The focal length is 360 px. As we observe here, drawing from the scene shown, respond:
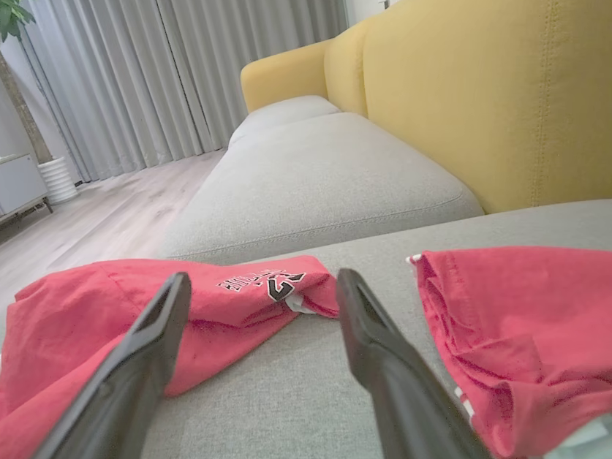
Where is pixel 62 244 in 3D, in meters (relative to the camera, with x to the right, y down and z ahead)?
(-1.354, 0.079, 1.844)

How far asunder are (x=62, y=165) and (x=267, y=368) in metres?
3.400

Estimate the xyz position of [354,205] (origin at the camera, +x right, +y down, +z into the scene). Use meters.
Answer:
(0.074, -0.036, 0.577)

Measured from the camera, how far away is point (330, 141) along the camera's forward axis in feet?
3.068

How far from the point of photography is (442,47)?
2.306ft

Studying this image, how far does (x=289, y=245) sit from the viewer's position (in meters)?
0.559

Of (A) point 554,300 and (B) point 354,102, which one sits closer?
(A) point 554,300

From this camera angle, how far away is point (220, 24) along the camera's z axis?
3187 millimetres

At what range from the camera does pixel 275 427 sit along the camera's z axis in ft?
0.636

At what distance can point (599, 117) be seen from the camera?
0.475 metres

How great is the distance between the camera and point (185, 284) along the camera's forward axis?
3.88 inches

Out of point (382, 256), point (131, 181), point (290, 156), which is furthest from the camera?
point (131, 181)

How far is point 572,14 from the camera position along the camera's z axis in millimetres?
443

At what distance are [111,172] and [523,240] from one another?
3.980 meters

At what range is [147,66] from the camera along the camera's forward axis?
326.6cm

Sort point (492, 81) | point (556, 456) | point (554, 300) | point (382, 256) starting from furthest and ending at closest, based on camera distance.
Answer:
point (492, 81)
point (382, 256)
point (554, 300)
point (556, 456)

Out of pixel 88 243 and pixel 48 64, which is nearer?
pixel 88 243

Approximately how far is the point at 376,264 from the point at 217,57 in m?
3.450

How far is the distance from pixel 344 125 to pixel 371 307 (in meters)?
1.110

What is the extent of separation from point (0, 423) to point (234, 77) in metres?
3.558

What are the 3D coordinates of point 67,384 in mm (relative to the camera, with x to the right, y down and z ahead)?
(-139, 90, 188)

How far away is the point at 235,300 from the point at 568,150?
0.476 meters
